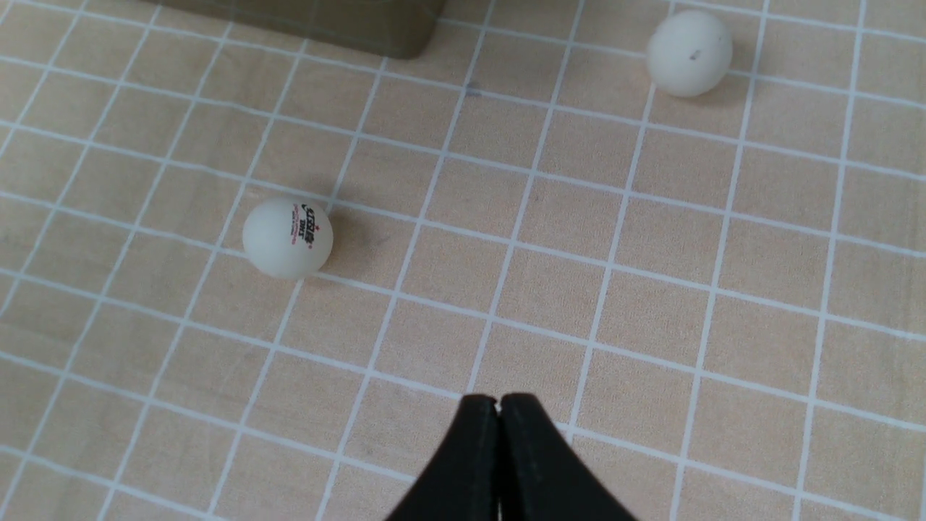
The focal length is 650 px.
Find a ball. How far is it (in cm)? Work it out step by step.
Location: (689, 49)
Edge pixels: (647, 53), (732, 53)
Apparent span = 732 − 647 = 85 px
True span ≈ 3.8 cm
Distance from the camera = focal length × true span ÷ apparent span = 650 × 3.8 ÷ 85 = 29.1 cm
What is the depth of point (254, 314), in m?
0.318
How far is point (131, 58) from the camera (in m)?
0.374
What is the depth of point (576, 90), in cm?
34.3
